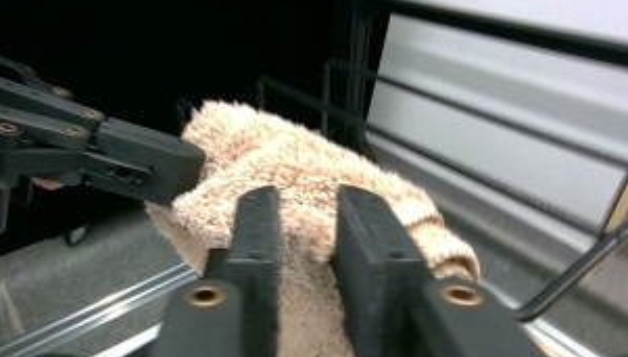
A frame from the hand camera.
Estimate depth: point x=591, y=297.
132.1cm
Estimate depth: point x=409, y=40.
159.6cm
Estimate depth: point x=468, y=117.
151.9cm
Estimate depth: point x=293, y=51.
146.1cm
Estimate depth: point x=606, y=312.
127.5cm
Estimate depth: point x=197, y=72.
129.5cm
